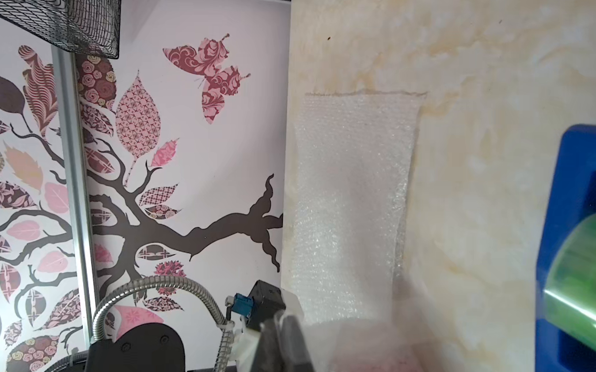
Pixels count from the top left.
camera-to-spot at <404, 366> distance:
11.6 inches
camera-to-spot at <564, 263> distance:
4.8 inches
depth to the spot at <504, 328>:
8.9 inches
foreground pick, the spot at <138, 144> vs the spot at <212, 252>:
The spot at <138, 144>
camera depth of the spot at <311, 102>:
20.4 inches
